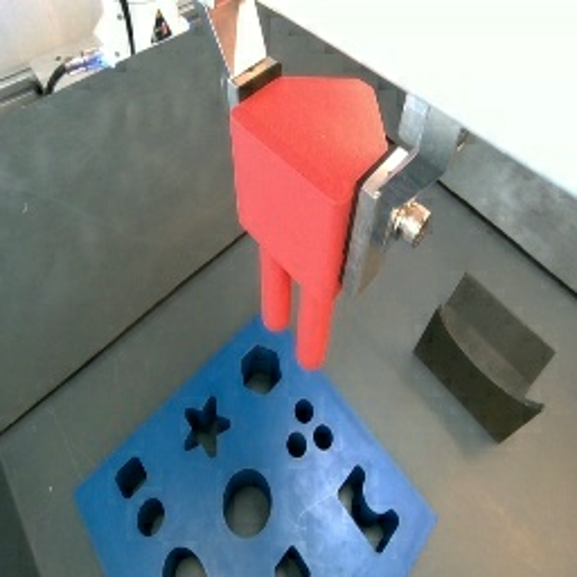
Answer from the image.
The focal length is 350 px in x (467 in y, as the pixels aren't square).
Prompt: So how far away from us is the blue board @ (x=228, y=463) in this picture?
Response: 32.1 cm.

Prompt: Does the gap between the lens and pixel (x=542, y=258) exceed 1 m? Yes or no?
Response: No.

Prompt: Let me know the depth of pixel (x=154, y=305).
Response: 45.2 cm.

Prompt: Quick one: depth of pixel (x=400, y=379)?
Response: 42.4 cm.

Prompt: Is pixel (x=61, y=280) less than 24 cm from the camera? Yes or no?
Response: No.

